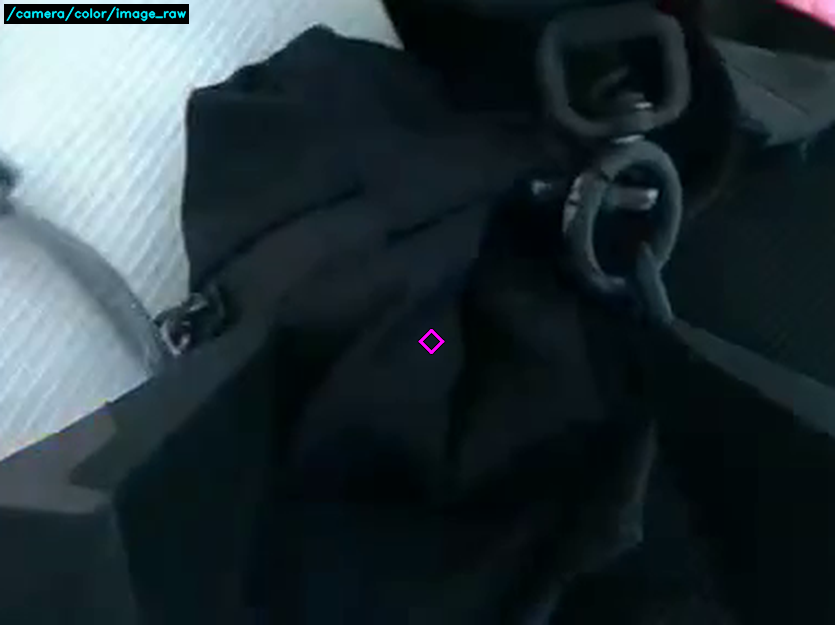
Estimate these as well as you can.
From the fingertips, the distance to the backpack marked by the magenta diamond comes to 0.7 cm.
